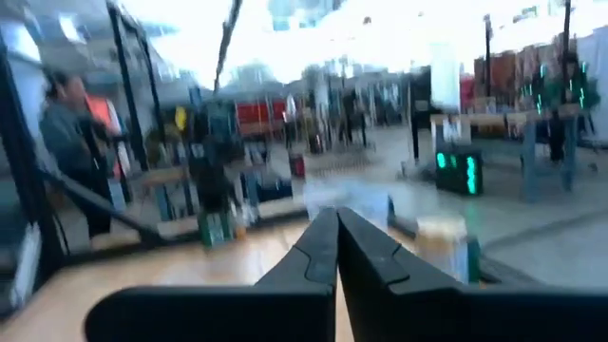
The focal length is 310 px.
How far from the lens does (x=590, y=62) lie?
11.008ft

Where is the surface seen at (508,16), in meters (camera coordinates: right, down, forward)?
(2.321, -1.731, 3.434)

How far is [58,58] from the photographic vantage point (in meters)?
2.813

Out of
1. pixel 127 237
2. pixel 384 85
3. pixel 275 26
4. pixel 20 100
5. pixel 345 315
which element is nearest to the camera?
pixel 345 315

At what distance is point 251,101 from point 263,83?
0.308 metres

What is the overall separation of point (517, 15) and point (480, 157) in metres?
1.629

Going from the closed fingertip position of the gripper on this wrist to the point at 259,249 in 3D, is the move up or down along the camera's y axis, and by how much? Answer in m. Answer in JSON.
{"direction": "down", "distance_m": 0.148}

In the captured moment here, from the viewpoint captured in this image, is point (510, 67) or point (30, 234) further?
point (510, 67)

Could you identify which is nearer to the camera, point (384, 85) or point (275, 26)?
point (275, 26)

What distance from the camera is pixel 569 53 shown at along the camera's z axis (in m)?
3.187

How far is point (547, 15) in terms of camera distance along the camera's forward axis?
10.569 feet

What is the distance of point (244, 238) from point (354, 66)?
4.273 meters

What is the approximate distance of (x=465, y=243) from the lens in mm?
380

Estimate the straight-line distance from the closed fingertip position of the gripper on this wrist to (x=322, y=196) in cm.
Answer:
68.4

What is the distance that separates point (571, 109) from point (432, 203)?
1.836 m

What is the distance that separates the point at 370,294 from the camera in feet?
0.228

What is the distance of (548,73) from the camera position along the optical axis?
3.282m

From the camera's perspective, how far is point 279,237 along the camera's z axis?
2.311ft

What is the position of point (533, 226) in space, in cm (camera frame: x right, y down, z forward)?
(185.9, 45.1, 245.8)

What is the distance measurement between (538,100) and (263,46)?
133.54 inches

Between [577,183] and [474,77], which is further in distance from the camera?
[474,77]

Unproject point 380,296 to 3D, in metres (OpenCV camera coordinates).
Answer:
(0.016, 0.026, 0.063)

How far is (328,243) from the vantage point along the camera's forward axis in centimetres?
7.5

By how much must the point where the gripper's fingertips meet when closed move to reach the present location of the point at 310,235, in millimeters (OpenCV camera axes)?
(-9, -2, -28)

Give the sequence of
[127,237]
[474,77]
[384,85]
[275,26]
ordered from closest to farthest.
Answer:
[127,237], [474,77], [275,26], [384,85]

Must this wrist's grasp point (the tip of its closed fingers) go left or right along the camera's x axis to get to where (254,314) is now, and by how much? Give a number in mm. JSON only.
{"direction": "left", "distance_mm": 16}

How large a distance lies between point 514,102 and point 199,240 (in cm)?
398.2
